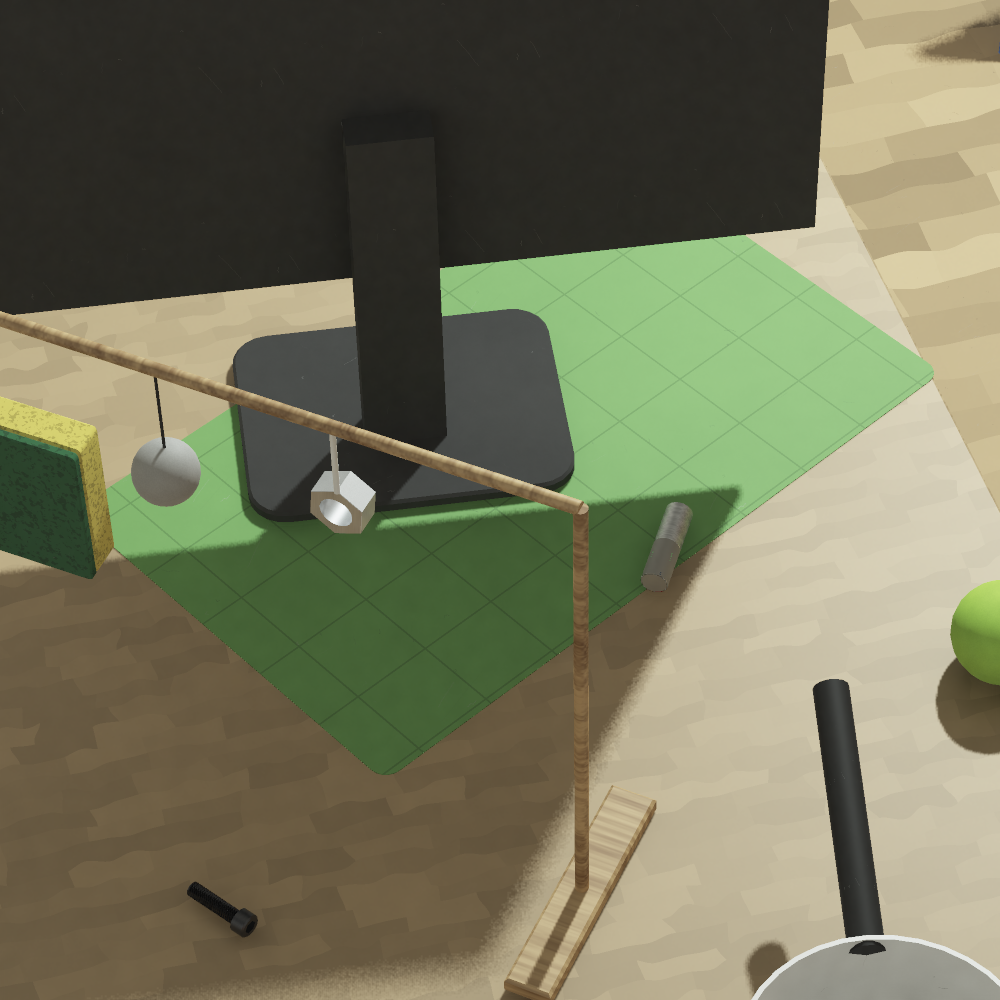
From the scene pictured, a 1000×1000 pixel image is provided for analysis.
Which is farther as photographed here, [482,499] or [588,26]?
[482,499]

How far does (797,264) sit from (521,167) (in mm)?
325

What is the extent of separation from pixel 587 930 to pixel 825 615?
29.8cm

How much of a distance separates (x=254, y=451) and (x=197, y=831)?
0.311m

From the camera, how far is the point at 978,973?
201.5cm

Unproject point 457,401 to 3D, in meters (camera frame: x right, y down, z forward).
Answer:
(-0.029, -0.067, 2.434)

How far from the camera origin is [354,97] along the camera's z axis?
2216mm

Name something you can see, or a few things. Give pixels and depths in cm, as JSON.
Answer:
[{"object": "bolt", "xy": [224, 910], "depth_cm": 215.3}, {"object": "nut", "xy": [344, 504], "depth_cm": 199.2}]

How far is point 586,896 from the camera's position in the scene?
7.066ft

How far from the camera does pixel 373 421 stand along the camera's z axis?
2.393 metres

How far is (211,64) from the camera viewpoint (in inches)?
85.84

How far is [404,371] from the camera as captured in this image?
236.2 centimetres

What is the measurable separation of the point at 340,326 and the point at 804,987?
67.1 cm

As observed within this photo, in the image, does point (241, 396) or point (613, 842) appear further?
point (613, 842)

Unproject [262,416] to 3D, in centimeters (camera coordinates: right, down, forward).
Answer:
(-16.1, -5.7, 242.8)

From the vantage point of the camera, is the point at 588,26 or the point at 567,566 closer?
the point at 588,26

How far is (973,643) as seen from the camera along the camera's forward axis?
223.7cm

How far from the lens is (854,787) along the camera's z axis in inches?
81.91
